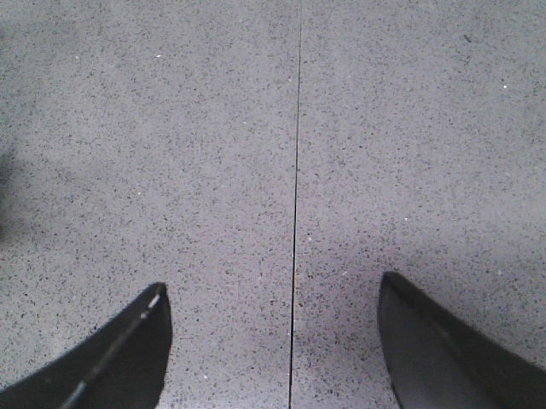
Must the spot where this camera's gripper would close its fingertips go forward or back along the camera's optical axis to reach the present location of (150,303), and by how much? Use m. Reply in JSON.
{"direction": "back", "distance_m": 0.018}

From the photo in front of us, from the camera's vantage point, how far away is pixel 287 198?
1.255ft

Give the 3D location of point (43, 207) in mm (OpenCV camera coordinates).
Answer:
(-217, 12, 406)

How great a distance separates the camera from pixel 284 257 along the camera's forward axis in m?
0.362

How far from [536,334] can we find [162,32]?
0.460 metres

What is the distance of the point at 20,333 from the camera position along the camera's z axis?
0.362m

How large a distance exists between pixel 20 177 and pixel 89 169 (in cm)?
7.1

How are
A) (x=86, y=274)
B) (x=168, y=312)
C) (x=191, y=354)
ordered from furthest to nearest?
1. (x=86, y=274)
2. (x=191, y=354)
3. (x=168, y=312)

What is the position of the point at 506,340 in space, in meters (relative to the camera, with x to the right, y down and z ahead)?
(0.177, 0.110, 0.319)

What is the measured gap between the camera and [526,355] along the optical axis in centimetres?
31.3

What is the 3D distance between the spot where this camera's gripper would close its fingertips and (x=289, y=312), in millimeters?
237

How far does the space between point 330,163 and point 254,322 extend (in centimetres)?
15.8

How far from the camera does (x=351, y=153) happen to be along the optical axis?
393 millimetres

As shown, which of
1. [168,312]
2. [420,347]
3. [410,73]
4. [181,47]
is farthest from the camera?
[181,47]

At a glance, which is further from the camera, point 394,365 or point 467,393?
point 394,365

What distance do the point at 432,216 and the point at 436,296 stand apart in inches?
2.64

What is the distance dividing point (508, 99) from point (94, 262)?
410 millimetres

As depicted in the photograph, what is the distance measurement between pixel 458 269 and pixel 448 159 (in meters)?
0.100

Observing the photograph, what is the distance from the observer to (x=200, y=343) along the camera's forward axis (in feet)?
1.123

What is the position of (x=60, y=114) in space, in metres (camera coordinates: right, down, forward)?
(-0.222, -0.085, 0.448)

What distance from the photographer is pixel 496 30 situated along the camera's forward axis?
429mm

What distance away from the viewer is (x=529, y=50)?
1.364 ft

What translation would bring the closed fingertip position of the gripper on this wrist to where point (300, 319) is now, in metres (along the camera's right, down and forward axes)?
(0.022, 0.069, 0.225)

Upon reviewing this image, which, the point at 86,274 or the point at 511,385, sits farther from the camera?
the point at 86,274

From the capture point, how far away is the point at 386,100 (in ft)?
1.349

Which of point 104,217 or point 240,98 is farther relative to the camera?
point 240,98

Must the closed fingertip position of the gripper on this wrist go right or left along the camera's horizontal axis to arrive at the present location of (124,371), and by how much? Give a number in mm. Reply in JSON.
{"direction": "left", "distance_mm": 31}
